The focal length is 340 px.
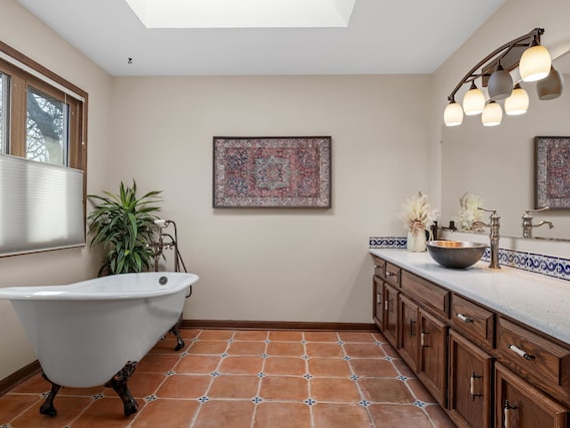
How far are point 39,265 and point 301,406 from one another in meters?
2.09

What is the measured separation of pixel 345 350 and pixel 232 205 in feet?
5.46

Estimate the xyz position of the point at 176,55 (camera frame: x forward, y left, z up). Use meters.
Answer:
(2.96, 0.95, 1.38)

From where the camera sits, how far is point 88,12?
2.36 m

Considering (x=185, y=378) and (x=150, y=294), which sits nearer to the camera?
(x=150, y=294)

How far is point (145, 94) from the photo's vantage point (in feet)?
11.2

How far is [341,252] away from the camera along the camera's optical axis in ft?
11.0

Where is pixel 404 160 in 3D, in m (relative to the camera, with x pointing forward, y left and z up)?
(3.35, -1.17, 0.52)

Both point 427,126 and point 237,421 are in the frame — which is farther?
point 427,126

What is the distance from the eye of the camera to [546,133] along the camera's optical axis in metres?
1.91

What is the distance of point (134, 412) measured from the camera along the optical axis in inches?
77.2

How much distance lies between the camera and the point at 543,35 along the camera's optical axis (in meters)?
1.92

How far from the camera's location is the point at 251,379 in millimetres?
2375

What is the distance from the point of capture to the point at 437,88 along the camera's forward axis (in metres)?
3.22

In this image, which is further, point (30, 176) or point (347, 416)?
point (30, 176)

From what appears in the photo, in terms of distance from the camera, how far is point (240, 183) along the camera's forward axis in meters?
3.34

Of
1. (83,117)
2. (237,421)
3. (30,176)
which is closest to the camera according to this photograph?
(237,421)

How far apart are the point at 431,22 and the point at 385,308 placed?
224 cm

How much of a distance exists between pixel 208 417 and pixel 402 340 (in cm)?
146

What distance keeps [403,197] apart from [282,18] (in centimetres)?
193

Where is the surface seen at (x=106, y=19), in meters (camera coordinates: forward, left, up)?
(2.44, 1.29, 1.41)

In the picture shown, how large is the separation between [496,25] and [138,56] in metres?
2.81

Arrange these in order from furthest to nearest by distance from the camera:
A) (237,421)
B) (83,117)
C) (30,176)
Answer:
1. (83,117)
2. (30,176)
3. (237,421)
